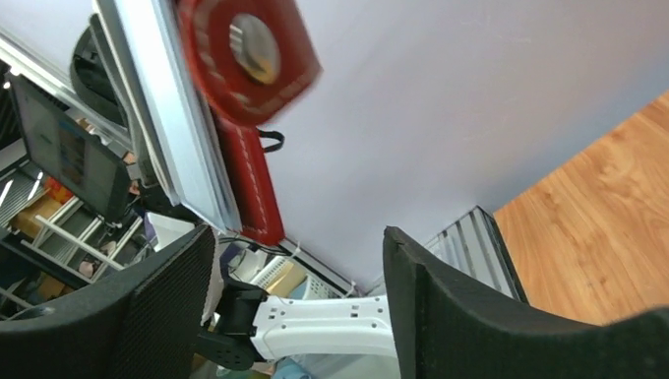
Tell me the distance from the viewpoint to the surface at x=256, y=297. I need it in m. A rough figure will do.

Estimated at 0.53 m.

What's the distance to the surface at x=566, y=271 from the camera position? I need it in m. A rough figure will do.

I'd estimate 0.53 m.

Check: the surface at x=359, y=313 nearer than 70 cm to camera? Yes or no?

yes

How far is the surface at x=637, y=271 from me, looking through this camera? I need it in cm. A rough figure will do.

That's 46 cm.

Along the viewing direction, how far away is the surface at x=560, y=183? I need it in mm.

It's about 629 mm away.

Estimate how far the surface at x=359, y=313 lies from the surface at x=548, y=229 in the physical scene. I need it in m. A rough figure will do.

It's about 0.30 m.

